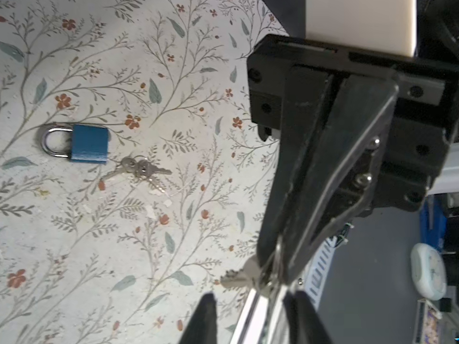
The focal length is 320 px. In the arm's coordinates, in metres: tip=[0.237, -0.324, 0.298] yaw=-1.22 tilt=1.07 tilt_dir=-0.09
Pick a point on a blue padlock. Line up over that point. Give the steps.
Blue padlock: pixel (87, 136)
Where the gripper would land: (59, 301)
Error right in the picture ≈ -0.009 m (measured parallel to the ground, though from here the point appears right of the landing spot)
Error up in the picture ≈ 0.144 m
Picture right, in the arm's axes = (cos(yaw), sin(yaw)) = (cos(-1.22), sin(-1.22)) = (0.344, -0.939)
Picture up, in the arm's axes = (-sin(yaw), cos(yaw)) = (0.939, 0.344)
Move = error right × picture right + error up × picture up = -0.009 × (0.344, -0.939) + 0.144 × (0.939, 0.344) = (0.132, 0.058) m
Target = tip + move = (0.237, -0.324) + (0.132, 0.058) = (0.369, -0.266) m
Distance to move = √(0.132² + 0.058²) = 0.144 m
Lined up already (within 0.02 m)? 0.144 ≥ 0.02, so no
